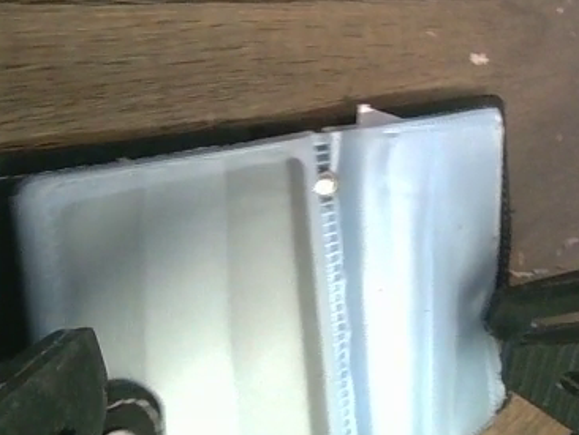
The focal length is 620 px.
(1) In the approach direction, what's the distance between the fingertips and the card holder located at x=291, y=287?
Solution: 37 mm
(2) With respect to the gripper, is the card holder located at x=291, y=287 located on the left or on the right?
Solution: left
